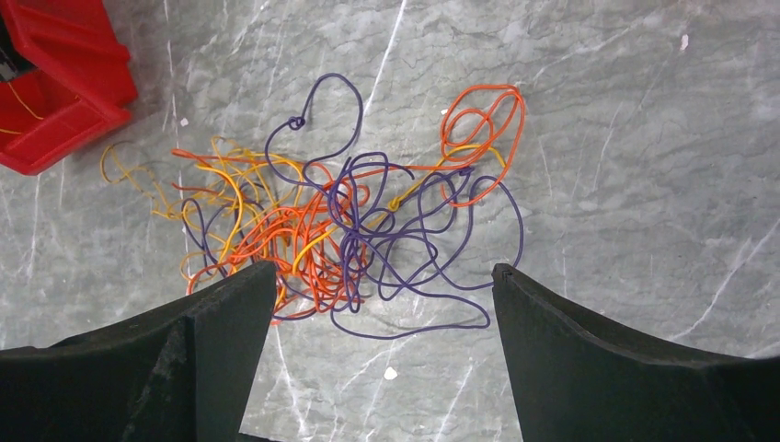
What depth does the camera see the knot near (296, 122) at? Give it in cm. About 27.0 centimeters.
What advance is still needed to bring the fingertips level with the red bin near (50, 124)? Give it in cm. About 15.5 centimeters.
I'm aiming for the knot near (296, 122): left or right from here? Left.
In order to align with the red bin, should the arm translate left or right? Left.
